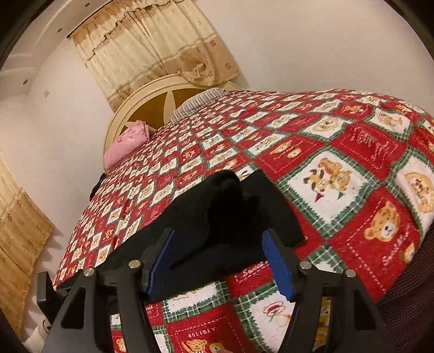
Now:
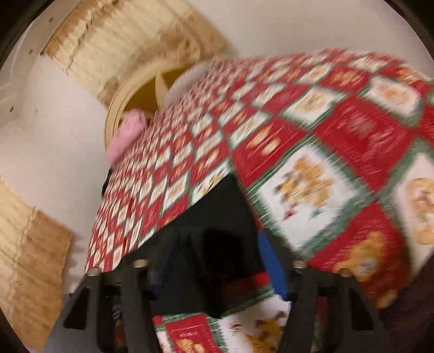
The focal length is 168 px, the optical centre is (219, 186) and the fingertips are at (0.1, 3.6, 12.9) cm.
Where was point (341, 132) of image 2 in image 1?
[353, 143]
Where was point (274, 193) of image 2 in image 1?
[304, 183]
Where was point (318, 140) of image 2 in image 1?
[335, 148]
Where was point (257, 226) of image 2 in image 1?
[291, 207]
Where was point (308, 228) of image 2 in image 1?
[337, 205]
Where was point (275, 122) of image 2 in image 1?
[295, 138]
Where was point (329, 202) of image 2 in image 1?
[350, 186]
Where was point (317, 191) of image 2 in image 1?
[339, 179]
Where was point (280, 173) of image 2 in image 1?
[306, 169]
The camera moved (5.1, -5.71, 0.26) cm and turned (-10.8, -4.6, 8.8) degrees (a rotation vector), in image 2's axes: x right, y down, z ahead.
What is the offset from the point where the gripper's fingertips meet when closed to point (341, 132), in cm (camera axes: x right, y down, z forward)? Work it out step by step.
Match in image 1: (353, 143)
Lens distortion: too large to triangulate
Estimated depth ≈ 13.0 cm
Right of the camera ≈ 12.4 cm
Down from the camera ≈ -5.4 cm
From the fingertips = (right, down, depth) − fingertips = (12.4, -5.4, 13.0) − (0.1, 3.6, 12.9) = (12.3, -9.0, 0.1) cm
Between the fingers? no
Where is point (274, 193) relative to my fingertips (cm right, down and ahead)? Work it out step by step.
Match in image 1: (304, 183)
Lens distortion: small
Without the rotation = (304, 183) rotated by (10.8, 4.6, -8.8) degrees = (320, 135)
Disparity in y = 135 − 193 = -58 px
Pixels from centre = 135 − 186 = -51 px
Depth = (focal length × move down − pixels from centre × move ahead) ÷ disparity = (168 × (-5.71) − (-51) × 0.26) ÷ (-58) = (-959.28 − (-13.26)) ÷ (-58) = -946.02 ÷ (-58) = 16.3 cm
Right of the camera ≈ 5.6 cm
Down from the camera ≈ 0.7 cm
From the fingertips = (right, down, depth) − fingertips = (5.6, 0.7, 16.3) − (0.1, 3.6, 12.9) = (5.5, -2.9, 3.4) cm
Between the fingers? no
